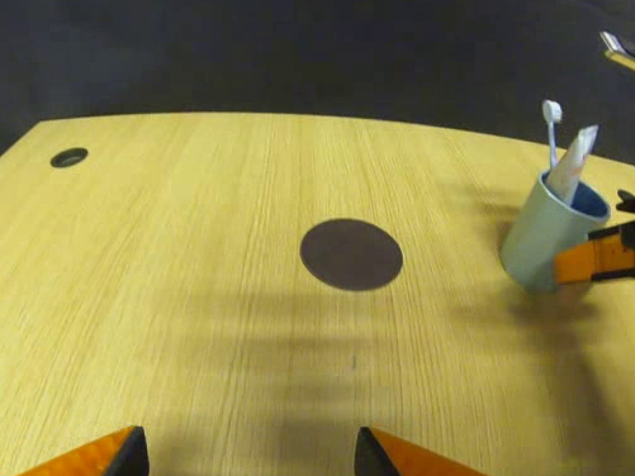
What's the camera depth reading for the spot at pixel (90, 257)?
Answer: 32.7 centimetres
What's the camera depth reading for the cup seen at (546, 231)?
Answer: 31.5 centimetres
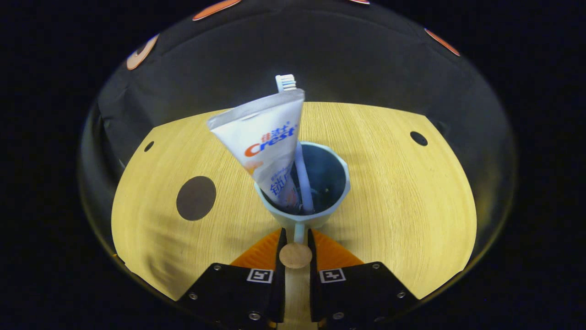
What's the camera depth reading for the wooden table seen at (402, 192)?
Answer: 19.3 centimetres
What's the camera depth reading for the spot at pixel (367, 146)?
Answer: 25.3 centimetres
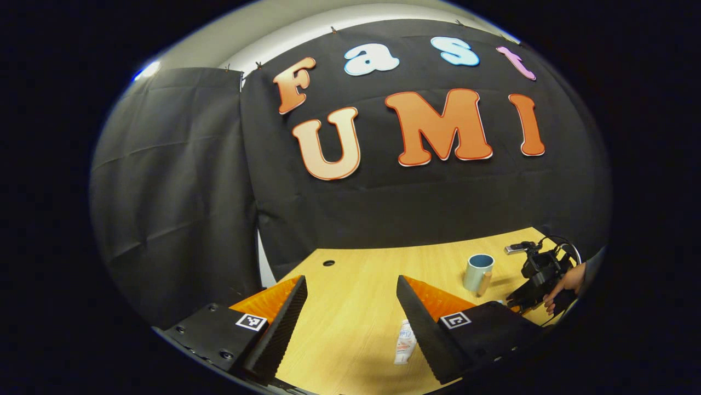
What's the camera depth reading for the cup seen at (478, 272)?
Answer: 35.9 centimetres
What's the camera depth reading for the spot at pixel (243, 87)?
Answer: 69.2 centimetres
